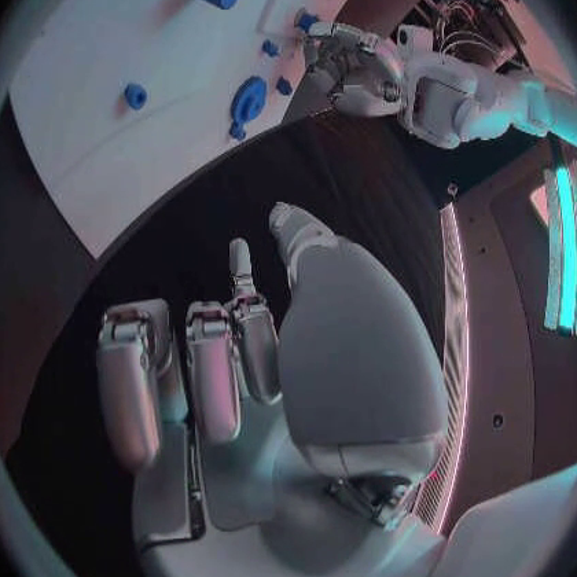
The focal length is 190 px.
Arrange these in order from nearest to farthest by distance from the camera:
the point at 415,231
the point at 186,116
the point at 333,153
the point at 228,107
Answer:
1. the point at 186,116
2. the point at 228,107
3. the point at 333,153
4. the point at 415,231

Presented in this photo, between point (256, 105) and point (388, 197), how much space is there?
1.370 m

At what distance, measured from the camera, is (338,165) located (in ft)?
3.273

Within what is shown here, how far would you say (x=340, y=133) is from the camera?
1.132 m

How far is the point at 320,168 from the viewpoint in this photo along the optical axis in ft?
2.950

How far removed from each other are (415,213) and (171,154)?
193.7 cm

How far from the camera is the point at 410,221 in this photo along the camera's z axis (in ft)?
4.443

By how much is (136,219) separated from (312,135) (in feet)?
3.443

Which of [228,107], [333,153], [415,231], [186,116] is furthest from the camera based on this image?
[415,231]

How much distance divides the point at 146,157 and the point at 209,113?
0.085m

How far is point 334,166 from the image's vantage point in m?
0.971

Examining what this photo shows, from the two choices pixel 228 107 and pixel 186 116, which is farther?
pixel 228 107

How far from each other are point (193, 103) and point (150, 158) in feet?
0.206

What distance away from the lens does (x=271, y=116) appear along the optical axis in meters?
0.294

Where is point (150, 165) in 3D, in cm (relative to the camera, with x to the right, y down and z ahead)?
(-14.6, -10.3, 14.7)

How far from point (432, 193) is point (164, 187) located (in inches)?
118.32

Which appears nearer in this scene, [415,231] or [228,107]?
[228,107]

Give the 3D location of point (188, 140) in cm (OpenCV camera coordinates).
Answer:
(-11.9, -14.1, 17.5)

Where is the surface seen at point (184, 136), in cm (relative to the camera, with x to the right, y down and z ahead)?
(-11.8, -13.8, 16.4)

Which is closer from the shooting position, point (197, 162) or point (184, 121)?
point (184, 121)

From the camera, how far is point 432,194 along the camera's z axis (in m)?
2.019

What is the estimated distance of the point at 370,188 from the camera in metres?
1.125

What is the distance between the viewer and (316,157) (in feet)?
2.976
